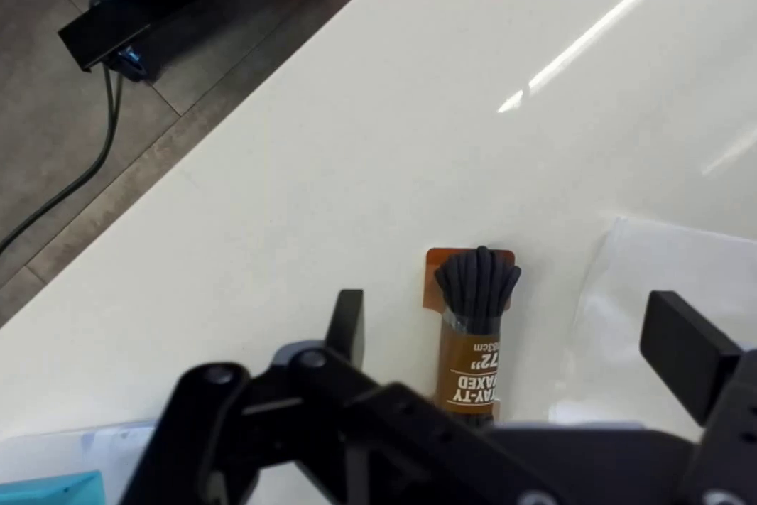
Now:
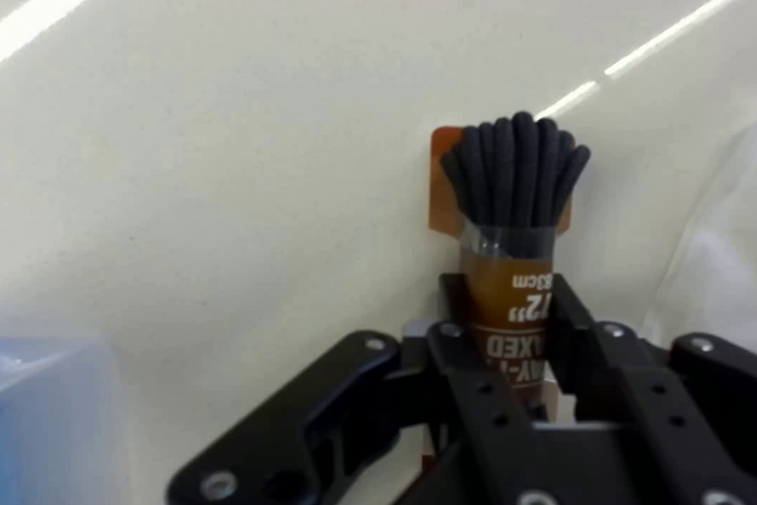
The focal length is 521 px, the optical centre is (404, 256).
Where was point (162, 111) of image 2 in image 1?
[254, 267]
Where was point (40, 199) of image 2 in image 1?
[186, 327]
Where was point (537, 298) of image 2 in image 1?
[488, 356]
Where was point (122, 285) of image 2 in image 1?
hidden
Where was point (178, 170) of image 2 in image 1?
[267, 300]
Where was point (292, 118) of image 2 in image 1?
[332, 261]
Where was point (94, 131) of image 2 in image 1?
[215, 284]
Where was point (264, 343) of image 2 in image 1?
hidden
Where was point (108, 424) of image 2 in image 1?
hidden
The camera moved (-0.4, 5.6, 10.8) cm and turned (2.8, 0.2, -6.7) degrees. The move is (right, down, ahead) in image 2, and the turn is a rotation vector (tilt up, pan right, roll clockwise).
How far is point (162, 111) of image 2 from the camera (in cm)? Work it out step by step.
Same point in image 1: (254, 267)
Lens distortion: small
Corrected for the turn = (254, 267) rotated by (-2.8, -0.2, 6.7) degrees = (250, 275)
Disparity in y = 275 - 111 = 164 px
Pixels from centre = 275 - 256 = 19 px
Depth = (focal length * move down - pixels from centre * move ahead) / disparity = (521 * 5.6 - 19 * 10.8) / 164 = (2917.6 - 205.2) / 164 = 2712.4 / 164 = 16.5 cm
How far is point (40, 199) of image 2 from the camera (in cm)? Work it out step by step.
Same point in image 1: (186, 327)
Lens distortion: small
Corrected for the turn = (186, 327) rotated by (-2.8, -0.2, 6.7) degrees = (174, 327)
Disparity in x = 174 - 40 = 134 px
Pixels from centre = 174 - 404 = -230 px
Depth = (focal length * move right - pixels from centre * move ahead) / disparity = (521 * (-0.4) - (-230) * 10.8) / 134 = (-208.4 - (-2484)) / 134 = 2275.6 / 134 = 17.0 cm
